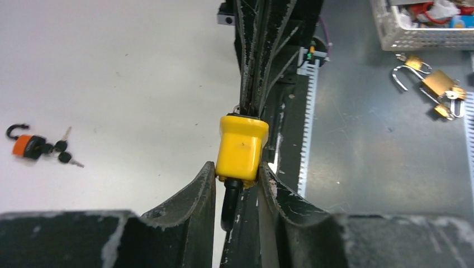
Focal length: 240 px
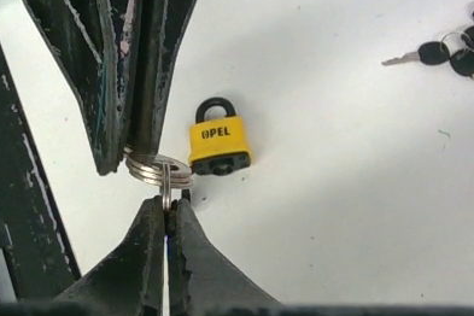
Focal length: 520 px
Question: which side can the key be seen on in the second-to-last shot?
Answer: left

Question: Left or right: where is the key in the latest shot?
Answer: right

